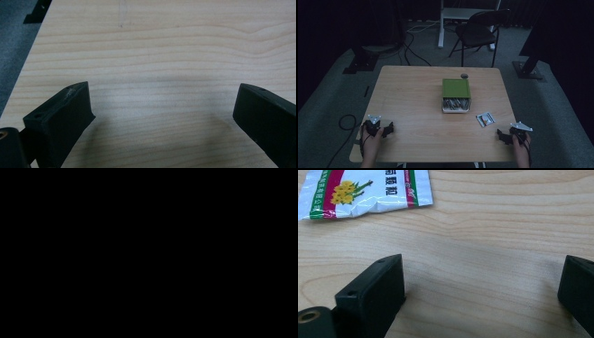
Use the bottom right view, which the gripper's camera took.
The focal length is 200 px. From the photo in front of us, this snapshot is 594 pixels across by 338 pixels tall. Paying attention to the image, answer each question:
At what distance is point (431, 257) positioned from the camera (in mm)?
113

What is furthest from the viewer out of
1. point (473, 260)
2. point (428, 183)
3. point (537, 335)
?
point (428, 183)

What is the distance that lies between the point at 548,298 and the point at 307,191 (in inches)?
6.31

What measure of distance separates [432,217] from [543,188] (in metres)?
0.079

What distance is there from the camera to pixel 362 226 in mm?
128

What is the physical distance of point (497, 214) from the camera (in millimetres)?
124

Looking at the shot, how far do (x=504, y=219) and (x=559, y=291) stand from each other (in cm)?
5.3

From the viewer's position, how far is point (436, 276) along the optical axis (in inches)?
4.21

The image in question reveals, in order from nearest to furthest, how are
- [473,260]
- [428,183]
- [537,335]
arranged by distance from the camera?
[537,335] < [473,260] < [428,183]

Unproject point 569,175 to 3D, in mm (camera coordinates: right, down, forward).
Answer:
(90, -58, 137)

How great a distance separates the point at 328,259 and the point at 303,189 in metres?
0.056

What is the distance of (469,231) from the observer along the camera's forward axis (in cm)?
12.0

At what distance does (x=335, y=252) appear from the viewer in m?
0.119

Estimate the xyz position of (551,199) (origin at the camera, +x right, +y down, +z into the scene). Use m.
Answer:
(0.072, -0.037, 0.127)

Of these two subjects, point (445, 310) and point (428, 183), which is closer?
point (445, 310)

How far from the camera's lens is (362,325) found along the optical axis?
6.2 cm

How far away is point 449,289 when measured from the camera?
0.338 feet

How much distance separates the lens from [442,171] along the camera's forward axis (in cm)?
14.7

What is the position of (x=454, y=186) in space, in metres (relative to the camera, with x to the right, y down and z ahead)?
(0.006, -0.048, 0.139)

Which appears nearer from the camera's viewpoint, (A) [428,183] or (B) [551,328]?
(B) [551,328]

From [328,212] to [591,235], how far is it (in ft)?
0.525

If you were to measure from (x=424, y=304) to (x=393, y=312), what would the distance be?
0.068 feet
